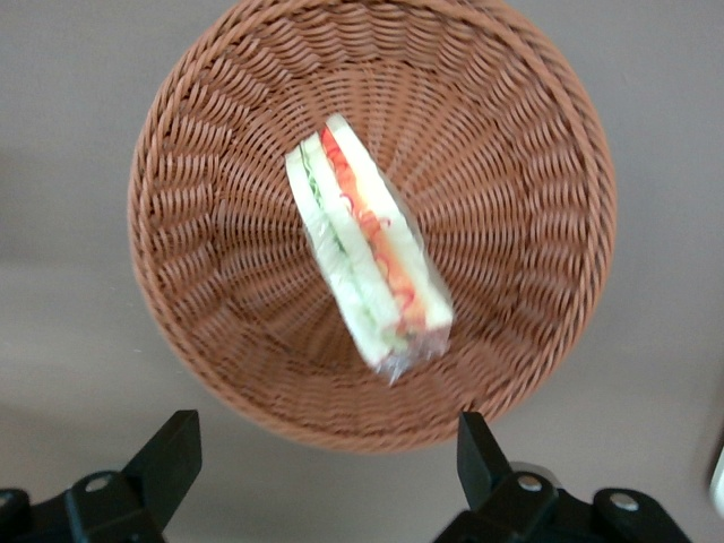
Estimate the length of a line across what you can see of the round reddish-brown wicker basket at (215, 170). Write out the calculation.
Real span: about 28.8 cm
Edges: (130, 226), (614, 226)
Span in the image = 614 - 130 = 484 px
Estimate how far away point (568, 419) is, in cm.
35.3
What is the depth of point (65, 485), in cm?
37.7
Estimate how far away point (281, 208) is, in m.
0.298
